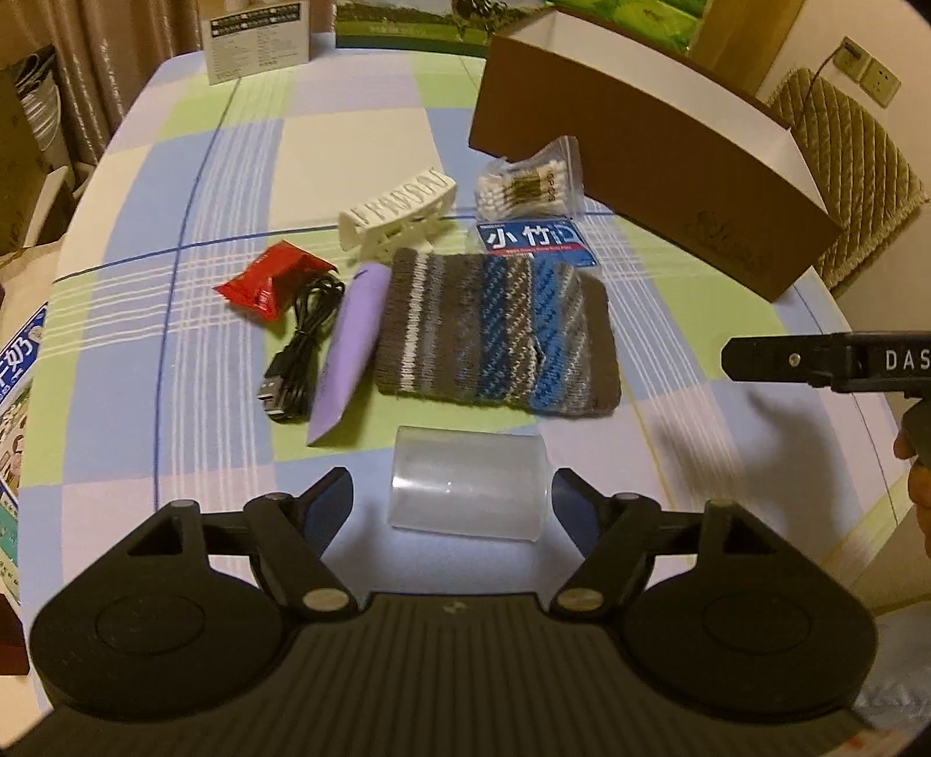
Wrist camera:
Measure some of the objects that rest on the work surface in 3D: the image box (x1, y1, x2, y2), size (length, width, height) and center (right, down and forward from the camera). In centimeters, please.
1. black USB cable: [257, 273, 345, 422], [9.4, 2.8, 2.3], [-9.1, -1.9, 23.4] cm
2. red snack packet: [214, 240, 337, 321], [5.9, 4.7, 2.7], [-11.8, -5.9, 24.8] cm
3. striped knitted fabric: [375, 249, 620, 417], [13.8, 8.3, 4.3], [2.2, -2.4, 24.8] cm

